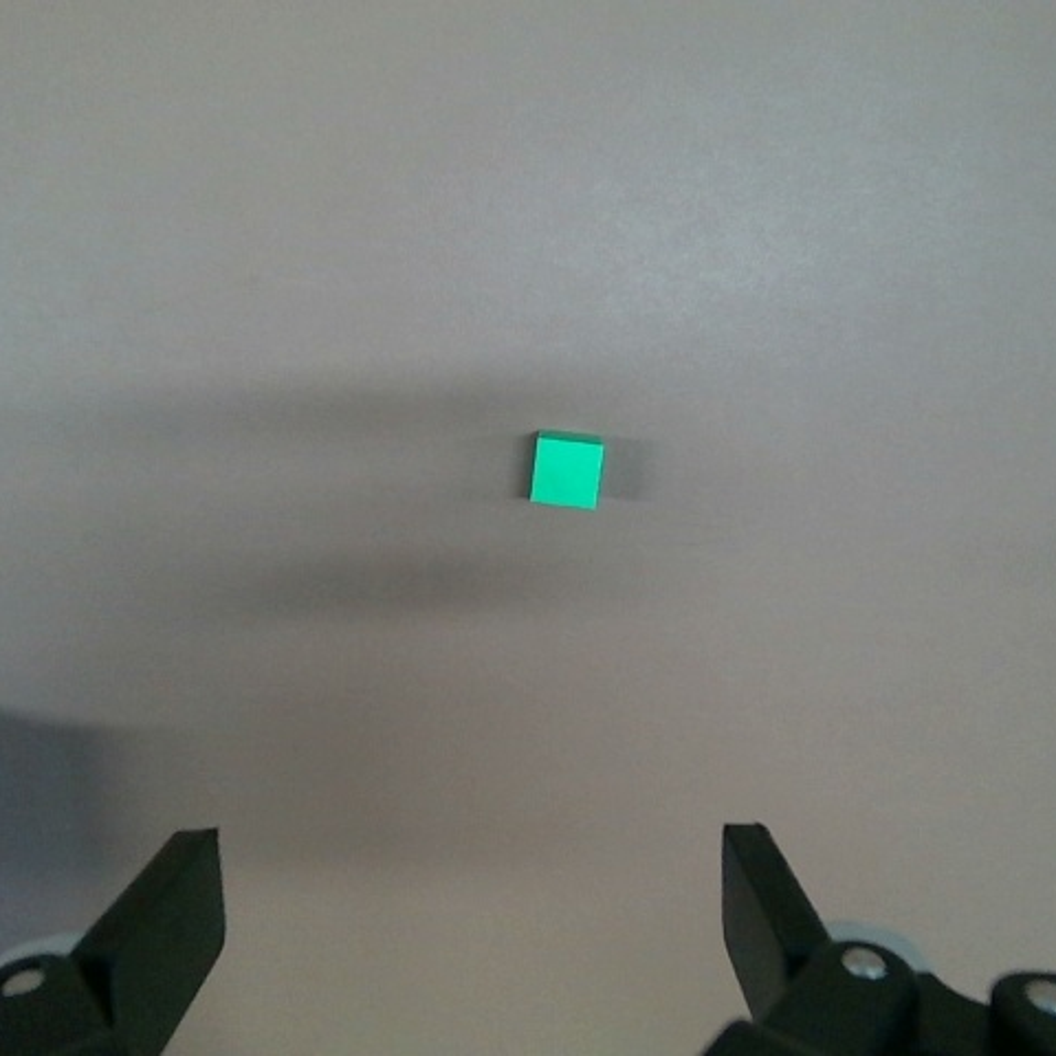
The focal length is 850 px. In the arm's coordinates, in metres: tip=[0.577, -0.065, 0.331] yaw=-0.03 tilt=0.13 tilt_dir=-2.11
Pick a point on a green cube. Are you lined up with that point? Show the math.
Green cube: pixel (568, 469)
Spot straight below the gripper: (542, 501)
Gap right in the image ≈ 0.015 m
Gap up in the image ≈ 0.023 m
Image right, in the arm's axes = (cos(yaw), sin(yaw)) = (cos(-0.03), sin(-0.03)) = (1.000, -0.030)
Image up, in the arm's axes = (-sin(yaw), cos(yaw)) = (0.030, 1.000)
Move = gap right · image right + gap up · image up = 0.015 · (1.000, -0.030) + 0.023 · (0.030, 1.000) = (0.016, 0.023) m
New position = tip + move = (0.577, -0.065) + (0.016, 0.023) = (0.593, -0.042) m
Length of the move = √(0.016² + 0.023²) = 0.028 m
Lined up (within 0.02 m)? 0.028 ≥ 0.02, so no
